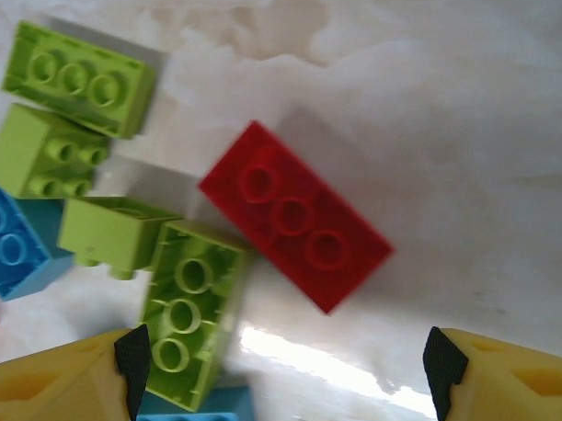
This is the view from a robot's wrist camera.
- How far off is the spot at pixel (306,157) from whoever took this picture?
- 14.2 cm
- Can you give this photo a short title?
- Toy Bricks on a Pale Surface
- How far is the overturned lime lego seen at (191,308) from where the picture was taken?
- 13.4 cm
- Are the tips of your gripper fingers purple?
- No, they're yellow and black.
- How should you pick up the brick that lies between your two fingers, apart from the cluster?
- Turn the gripper to line up with its long sides, then close gently across its narrow width.
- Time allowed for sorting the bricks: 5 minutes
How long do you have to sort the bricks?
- I have 5 minutes to sort the bricks.
